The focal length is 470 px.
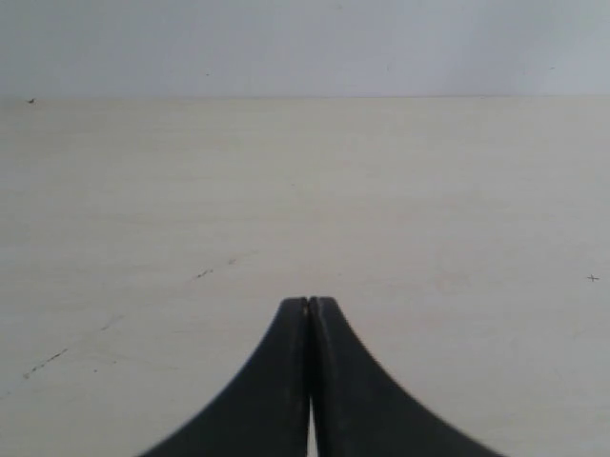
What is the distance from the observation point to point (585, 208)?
1.553ft

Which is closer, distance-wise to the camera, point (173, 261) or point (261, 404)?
point (261, 404)

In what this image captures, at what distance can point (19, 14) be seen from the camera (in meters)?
0.565

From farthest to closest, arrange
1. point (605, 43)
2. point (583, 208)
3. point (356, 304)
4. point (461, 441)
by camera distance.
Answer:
point (605, 43) > point (583, 208) > point (356, 304) > point (461, 441)

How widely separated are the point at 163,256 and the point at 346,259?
0.152 meters

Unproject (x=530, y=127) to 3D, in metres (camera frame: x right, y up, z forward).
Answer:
(0.299, 0.106, 0.622)

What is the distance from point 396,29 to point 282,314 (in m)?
0.606

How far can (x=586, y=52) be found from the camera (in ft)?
2.275

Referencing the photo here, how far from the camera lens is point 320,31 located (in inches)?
24.49

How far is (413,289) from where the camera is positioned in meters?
0.370

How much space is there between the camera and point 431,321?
34.5cm

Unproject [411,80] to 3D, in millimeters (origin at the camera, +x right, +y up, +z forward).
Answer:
(156, 184, 681)

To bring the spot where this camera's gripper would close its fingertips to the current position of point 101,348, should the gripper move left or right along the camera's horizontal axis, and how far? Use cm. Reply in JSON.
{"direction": "left", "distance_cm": 13.6}

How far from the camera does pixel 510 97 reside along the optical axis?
0.703m

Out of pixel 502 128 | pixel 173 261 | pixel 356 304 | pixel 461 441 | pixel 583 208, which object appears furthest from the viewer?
pixel 502 128

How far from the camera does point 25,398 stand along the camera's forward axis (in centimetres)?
28.4

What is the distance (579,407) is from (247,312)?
22.3cm

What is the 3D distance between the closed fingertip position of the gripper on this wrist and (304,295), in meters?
0.244

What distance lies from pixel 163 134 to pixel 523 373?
1.463 feet

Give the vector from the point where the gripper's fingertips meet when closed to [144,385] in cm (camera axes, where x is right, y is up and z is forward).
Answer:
(-10.0, -7.9, 17.4)

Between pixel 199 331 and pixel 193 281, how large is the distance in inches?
1.99

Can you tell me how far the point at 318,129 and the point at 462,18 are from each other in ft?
0.830

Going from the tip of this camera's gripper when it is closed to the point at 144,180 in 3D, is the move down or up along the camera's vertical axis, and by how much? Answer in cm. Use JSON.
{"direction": "up", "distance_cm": 5.9}

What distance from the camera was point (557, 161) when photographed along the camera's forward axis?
55.0cm

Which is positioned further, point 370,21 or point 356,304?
point 370,21

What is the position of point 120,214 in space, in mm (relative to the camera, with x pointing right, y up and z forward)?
(-168, -7, 433)
